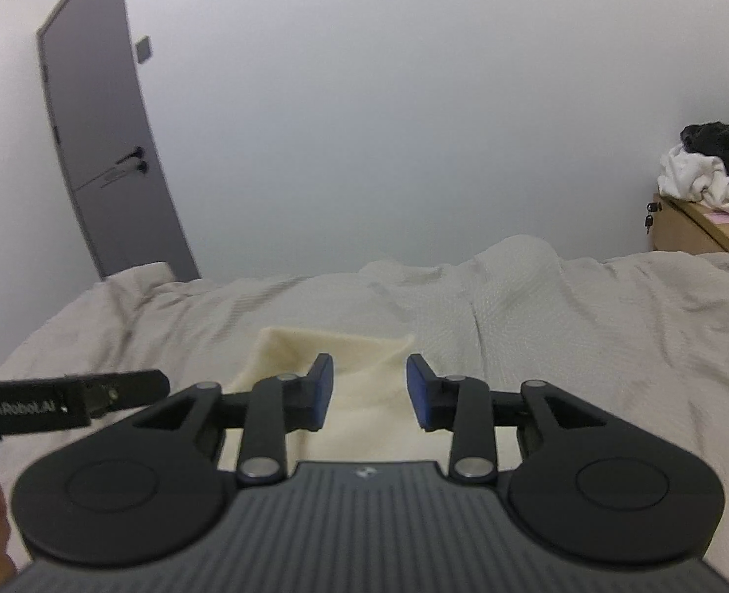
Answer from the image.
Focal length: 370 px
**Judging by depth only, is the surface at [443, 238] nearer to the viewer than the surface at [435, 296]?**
no

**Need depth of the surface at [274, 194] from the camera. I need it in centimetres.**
116.3 centimeters

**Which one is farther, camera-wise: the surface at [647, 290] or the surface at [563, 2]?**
the surface at [563, 2]

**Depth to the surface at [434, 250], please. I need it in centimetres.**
110.0 centimeters

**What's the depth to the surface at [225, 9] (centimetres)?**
85.3 centimeters

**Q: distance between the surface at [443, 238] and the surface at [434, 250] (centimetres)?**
4.9 centimeters

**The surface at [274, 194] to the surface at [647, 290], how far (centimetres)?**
108.8 centimeters

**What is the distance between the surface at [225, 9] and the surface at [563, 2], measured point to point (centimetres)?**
101.7 centimeters

